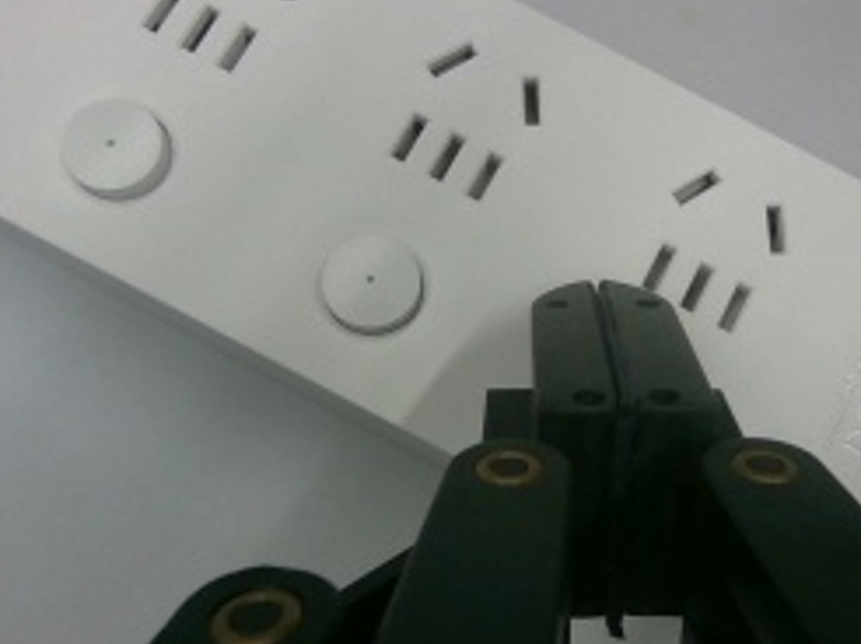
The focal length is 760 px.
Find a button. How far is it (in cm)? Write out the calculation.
Location: (372, 285)
Edges: (320, 285), (421, 285)
Size in the image = 421 - 320 = 101 px
Actual size ~ 1.4 cm
Depth = focal length * actual size / size in the image = 760 * 1.4 / 101 = 10.5 cm
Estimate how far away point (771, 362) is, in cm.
11.2
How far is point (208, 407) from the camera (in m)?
0.135
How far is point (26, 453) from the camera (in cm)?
13.2
